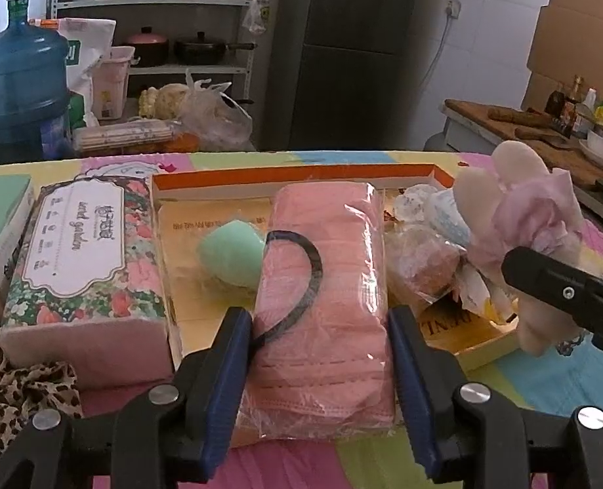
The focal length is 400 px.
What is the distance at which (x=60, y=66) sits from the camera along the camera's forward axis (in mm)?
758

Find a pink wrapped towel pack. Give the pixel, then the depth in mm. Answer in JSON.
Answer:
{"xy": [325, 292], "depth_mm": 121}

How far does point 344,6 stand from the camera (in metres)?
1.639

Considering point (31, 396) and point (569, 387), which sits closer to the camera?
point (31, 396)

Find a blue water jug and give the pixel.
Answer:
(19, 82)

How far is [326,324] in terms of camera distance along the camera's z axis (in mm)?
115

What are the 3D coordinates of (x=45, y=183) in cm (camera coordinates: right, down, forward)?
(-25.8, -5.5, 34.2)

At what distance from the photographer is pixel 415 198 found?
32.3cm

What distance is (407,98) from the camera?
2.129 metres

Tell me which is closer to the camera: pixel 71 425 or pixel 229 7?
pixel 71 425

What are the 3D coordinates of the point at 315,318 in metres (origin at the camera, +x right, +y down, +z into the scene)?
(0.004, 0.022, 0.116)

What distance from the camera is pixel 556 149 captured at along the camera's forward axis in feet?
3.146

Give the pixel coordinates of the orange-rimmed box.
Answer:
[298,174]

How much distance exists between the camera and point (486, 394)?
7.6 centimetres

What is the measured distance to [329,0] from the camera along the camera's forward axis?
1.603m

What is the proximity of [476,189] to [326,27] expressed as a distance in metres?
1.802

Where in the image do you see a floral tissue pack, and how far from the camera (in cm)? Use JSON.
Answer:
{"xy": [88, 272], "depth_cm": 17.7}

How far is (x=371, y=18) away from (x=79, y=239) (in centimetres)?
191.5

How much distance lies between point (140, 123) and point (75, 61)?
15.03 inches

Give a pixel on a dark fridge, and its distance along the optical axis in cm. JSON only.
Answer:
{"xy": [351, 23], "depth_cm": 170.2}

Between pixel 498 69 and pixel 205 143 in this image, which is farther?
pixel 498 69

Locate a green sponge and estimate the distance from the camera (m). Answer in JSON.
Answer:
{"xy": [230, 252], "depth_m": 0.245}

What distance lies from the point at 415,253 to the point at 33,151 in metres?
0.907
